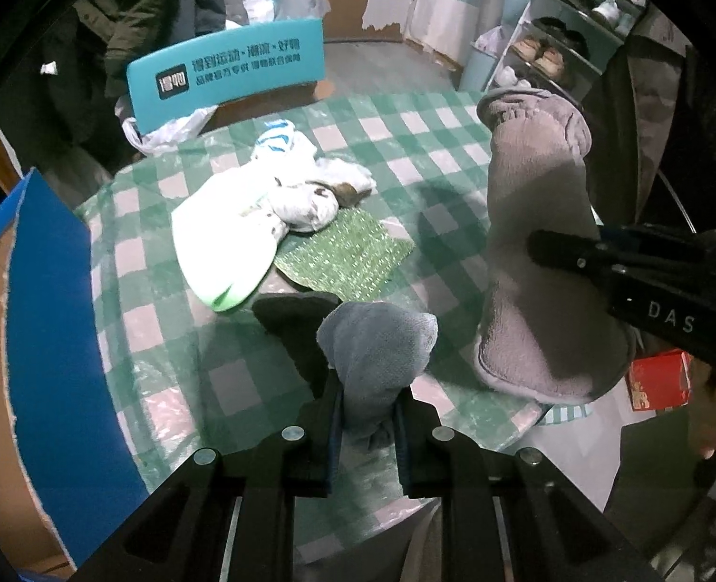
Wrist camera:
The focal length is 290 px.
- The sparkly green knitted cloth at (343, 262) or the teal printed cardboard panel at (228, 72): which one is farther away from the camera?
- The teal printed cardboard panel.
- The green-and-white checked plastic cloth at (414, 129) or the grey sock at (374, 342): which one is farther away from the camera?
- The green-and-white checked plastic cloth.
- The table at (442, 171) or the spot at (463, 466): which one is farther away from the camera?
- The table at (442, 171).
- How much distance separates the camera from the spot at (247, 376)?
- 0.190 metres.
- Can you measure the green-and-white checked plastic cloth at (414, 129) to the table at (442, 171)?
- 0.072 metres.
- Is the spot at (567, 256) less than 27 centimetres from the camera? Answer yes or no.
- Yes.
